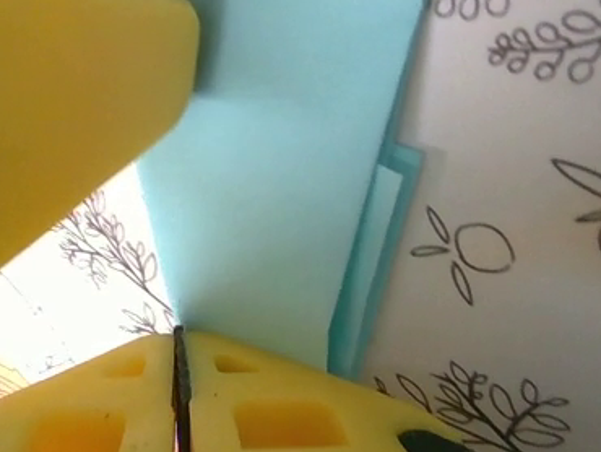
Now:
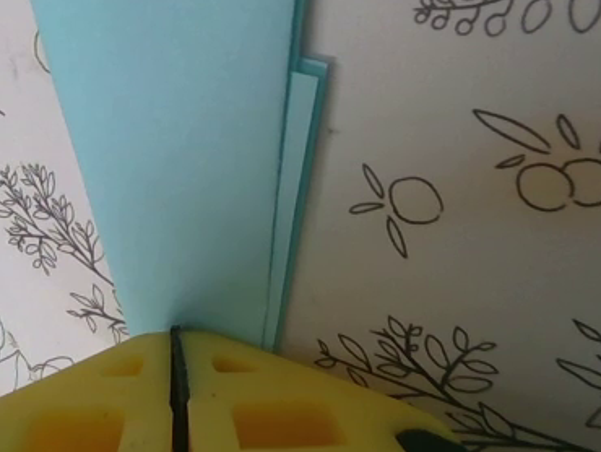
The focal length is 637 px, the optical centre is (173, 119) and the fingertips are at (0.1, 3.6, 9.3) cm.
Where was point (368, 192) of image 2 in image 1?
[431, 235]
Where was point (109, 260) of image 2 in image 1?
[167, 282]
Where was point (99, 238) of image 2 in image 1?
[152, 259]
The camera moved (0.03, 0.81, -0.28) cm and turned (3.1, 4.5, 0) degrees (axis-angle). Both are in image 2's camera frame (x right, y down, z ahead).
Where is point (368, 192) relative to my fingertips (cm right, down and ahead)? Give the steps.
Match in image 1: (431, 235)
Lens distortion: small
Corrected for the turn = (431, 235) rotated by (-3.1, -4.5, 0) degrees = (377, 267)
Disparity in y = 267 - 192 = 75 px
Pixels from centre = 267 - 119 = 148 px
Depth = (focal length * move down - pixels from centre * move ahead) / disparity = (637 * 0.81 - 148 * (-0.28)) / 75 = (515.97 - (-41.44)) / 75 = 557.41 / 75 = 7.4 cm
Right of the camera = (x - centre x) * depth / focal length = (368 - 173) * 7.4 / 637 = 2.3 cm
Down from the camera = (y - centre y) * depth / focal length = (192 - 119) * 7.4 / 637 = 0.8 cm
From the fingertips = (right, down, depth) - fingertips = (2.3, 0.8, 7.4) - (0.1, 3.6, 9.3) = (2.2, -2.8, -1.9) cm
Between the fingers? no
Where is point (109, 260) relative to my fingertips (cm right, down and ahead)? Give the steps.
Match in image 1: (167, 282)
Lens distortion: small
Corrected for the turn = (167, 282) rotated by (-3.1, -4.5, 0) degrees = (116, 320)
Disparity in y = 320 - 260 = 60 px
Pixels from centre = 320 - 119 = 201 px
Depth = (focal length * move down - pixels from centre * move ahead) / disparity = (637 * 0.81 - 201 * (-0.28)) / 60 = (515.97 - (-56.28)) / 60 = 572.25 / 60 = 9.5 cm
Right of the camera = (x - centre x) * depth / focal length = (109 - 173) * 9.5 / 637 = -1.0 cm
Down from the camera = (y - centre y) * depth / focal length = (260 - 119) * 9.5 / 637 = 2.1 cm
From the fingertips = (right, down, depth) - fingertips = (-1.0, 2.1, 9.5) - (0.1, 3.6, 9.3) = (-1.1, -1.5, 0.2) cm
Between the fingers? maybe
